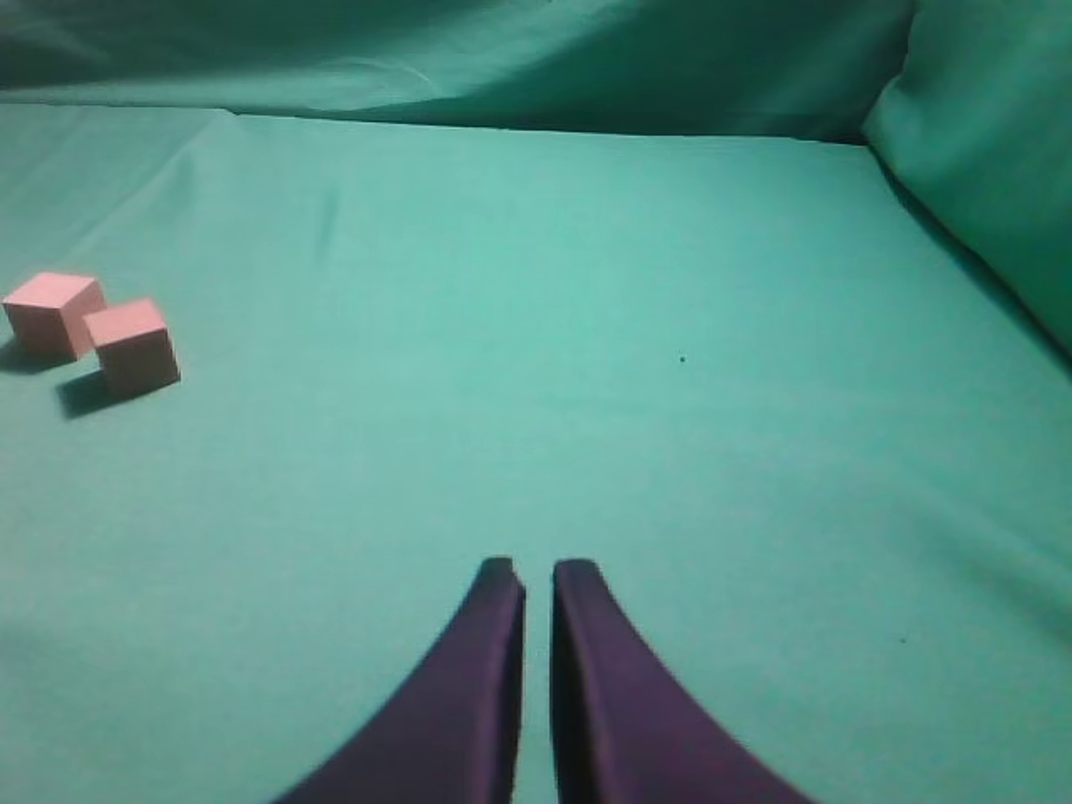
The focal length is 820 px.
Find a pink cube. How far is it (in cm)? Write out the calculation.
Position in the image: (46, 310)
Edges: (50, 358), (56, 274)
Size in the image = √((56 - 50)² + (358 - 274)²) = 84 px
True size ≈ 4.1 cm
Distance from the camera = focal length · true size / size in the image = 820 · 4.1 / 84 = 40.0 cm
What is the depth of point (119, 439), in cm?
33.8
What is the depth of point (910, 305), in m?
0.448
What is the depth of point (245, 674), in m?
0.255
